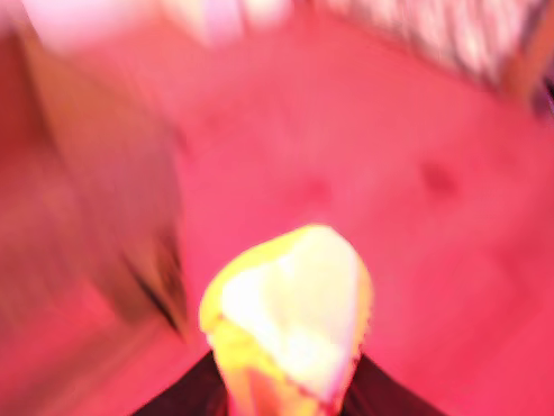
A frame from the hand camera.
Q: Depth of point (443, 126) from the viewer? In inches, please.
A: It's 19.3 in away.
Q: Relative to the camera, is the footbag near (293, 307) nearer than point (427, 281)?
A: Yes
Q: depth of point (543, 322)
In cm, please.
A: It's 35.1 cm away.
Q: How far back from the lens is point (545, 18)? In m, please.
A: I'd say 0.514 m.
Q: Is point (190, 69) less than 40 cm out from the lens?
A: No
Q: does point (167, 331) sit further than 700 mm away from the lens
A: No
